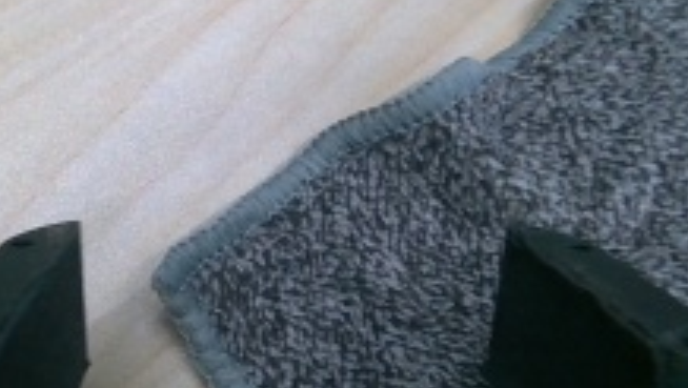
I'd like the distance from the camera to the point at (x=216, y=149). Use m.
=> approx. 0.126 meters
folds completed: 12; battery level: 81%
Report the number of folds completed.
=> 12 folds have been completed.
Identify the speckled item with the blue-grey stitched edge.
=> It looks like a cloth or towel.
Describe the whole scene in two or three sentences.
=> A speckled dark grey cloth with a blue-grey stitched border lies on a pale, wood-grained surface. Part of the cloth appears folded over, with one corner pointing toward the lower left. Dark gripper fingers are visible at the lower left and lower right.
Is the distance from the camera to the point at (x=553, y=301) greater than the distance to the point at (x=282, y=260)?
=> no
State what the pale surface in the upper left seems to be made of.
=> It seems to be made of light wood or a wood-look material.
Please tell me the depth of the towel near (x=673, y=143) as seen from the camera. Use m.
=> approx. 0.141 meters
